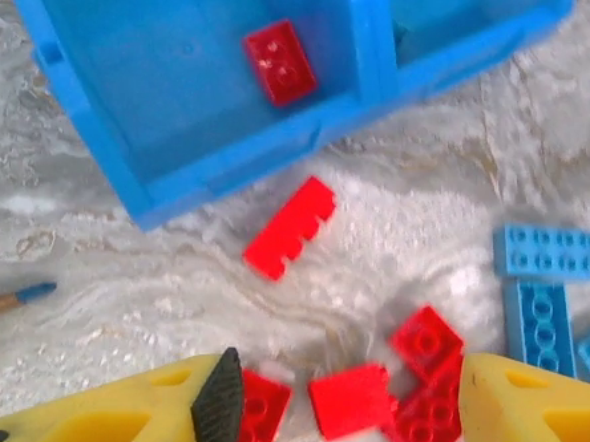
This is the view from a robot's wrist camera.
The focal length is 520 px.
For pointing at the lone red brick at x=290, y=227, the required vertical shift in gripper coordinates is down.
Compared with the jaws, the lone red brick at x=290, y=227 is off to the left.
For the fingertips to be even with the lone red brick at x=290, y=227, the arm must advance 0.190 m.
